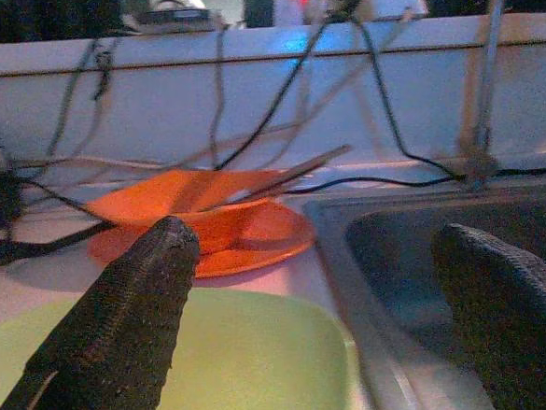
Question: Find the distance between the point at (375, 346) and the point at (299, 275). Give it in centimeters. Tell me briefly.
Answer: As the crow flies, the point at (375, 346) to the point at (299, 275) is 11.6 cm.

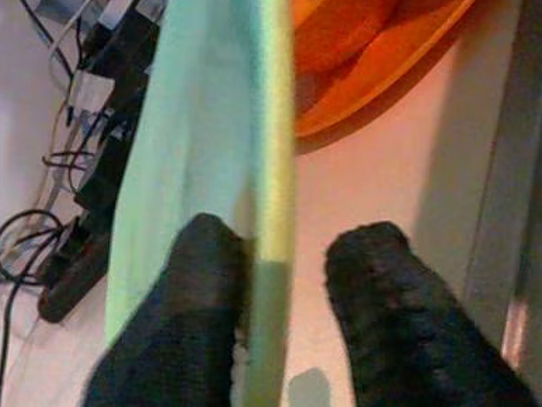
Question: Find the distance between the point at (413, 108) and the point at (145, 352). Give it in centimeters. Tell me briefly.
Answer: As the crow flies, the point at (413, 108) to the point at (145, 352) is 23.6 cm.

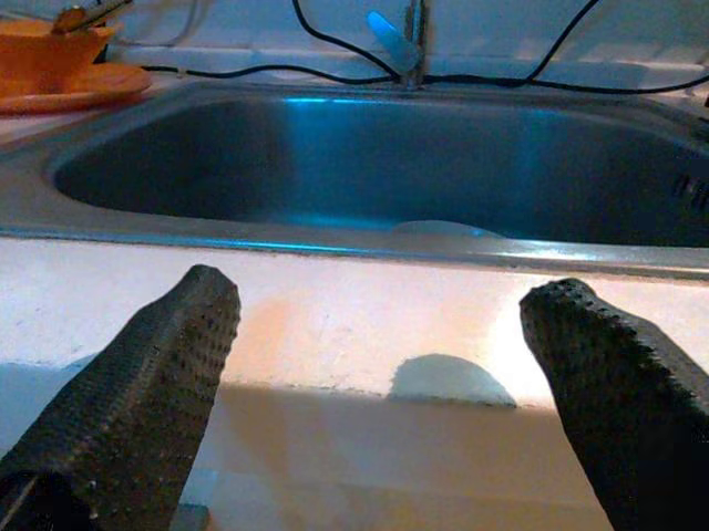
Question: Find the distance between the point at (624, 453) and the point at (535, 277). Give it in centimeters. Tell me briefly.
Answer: As the crow flies, the point at (624, 453) to the point at (535, 277) is 9.4 cm.

